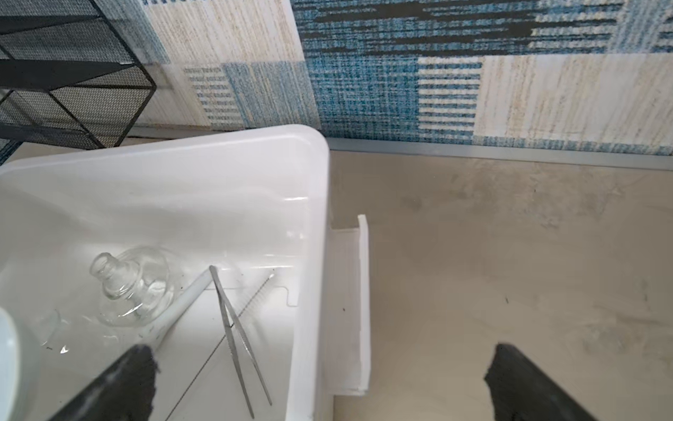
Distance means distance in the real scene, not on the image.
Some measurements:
The segment joining point (234, 93) and point (502, 99) has a length of 36.3 centimetres.
The distance between the camera and point (247, 15) comes out to 40.9 centimetres.
Measured in 3D, the distance from point (585, 249) to point (247, 15) is 43.3 centimetres.
The distance between the lens and point (234, 93) is 51.4 centimetres.
From where the picture was taken, point (580, 9) is about 32.0 centimetres away.
Between point (580, 9) and point (571, 246), the distance is 20.9 centimetres.
Out of point (502, 99) and point (585, 249), the one further from the camera is point (502, 99).
Measured from the camera, point (571, 246) is 36.3 centimetres away.
